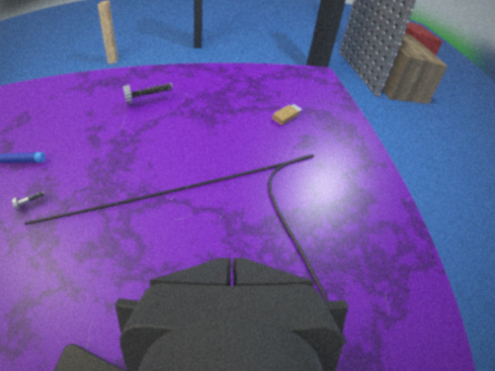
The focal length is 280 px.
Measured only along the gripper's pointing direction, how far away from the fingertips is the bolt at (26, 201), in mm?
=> 88 mm
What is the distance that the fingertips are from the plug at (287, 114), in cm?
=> 25.3 cm
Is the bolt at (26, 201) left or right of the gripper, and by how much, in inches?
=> left 8.7 in
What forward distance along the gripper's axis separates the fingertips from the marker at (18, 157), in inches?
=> 5.0 in
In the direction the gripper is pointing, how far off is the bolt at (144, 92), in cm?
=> 22.5 cm
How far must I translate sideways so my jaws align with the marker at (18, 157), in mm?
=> left 268 mm
